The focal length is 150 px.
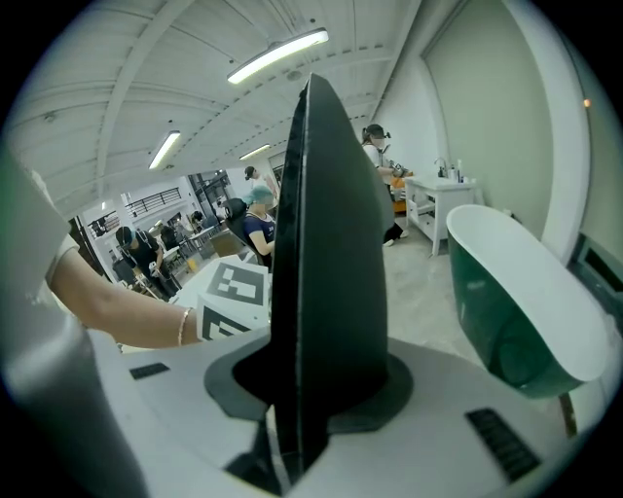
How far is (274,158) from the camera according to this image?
446.2 cm

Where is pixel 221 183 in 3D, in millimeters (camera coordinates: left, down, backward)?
(3208, -2386, -4415)

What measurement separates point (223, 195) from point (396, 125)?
5.47 meters

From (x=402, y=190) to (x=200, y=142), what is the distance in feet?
14.12

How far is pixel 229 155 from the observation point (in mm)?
3737

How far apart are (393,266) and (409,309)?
22.65 inches

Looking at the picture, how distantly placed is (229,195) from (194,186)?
155.3 cm

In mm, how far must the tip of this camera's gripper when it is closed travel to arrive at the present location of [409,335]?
1119

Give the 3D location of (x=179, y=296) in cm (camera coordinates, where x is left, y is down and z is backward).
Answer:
(114.0, 38.6, -97.4)

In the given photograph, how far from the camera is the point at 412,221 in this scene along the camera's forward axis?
1959 mm

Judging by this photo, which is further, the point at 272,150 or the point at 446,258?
the point at 272,150

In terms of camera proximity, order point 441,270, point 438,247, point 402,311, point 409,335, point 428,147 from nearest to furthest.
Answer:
1. point 409,335
2. point 402,311
3. point 441,270
4. point 438,247
5. point 428,147

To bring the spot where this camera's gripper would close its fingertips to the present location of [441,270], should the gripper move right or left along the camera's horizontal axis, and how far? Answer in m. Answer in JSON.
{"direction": "right", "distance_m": 1.280}

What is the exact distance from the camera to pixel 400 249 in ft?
5.56

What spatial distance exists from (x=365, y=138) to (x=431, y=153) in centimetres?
115.7

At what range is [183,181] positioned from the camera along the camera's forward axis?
13.479 feet

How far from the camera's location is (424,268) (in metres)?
1.29

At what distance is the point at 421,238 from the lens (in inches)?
68.57

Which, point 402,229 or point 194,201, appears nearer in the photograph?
point 402,229

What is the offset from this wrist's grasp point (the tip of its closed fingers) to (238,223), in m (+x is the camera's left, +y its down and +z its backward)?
(0.611, -0.287, -1.038)

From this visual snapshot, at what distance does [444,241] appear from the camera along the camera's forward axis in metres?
1.51

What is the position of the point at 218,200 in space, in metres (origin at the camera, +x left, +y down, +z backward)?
(3.376, -1.805, -4.594)

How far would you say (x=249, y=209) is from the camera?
4.019 feet

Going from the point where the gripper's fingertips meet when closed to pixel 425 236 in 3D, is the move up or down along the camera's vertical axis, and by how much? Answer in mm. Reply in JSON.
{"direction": "up", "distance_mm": 251}

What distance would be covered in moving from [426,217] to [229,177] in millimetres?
5609

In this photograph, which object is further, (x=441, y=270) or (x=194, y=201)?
(x=194, y=201)

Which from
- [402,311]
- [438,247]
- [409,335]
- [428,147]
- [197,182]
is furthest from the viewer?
[197,182]
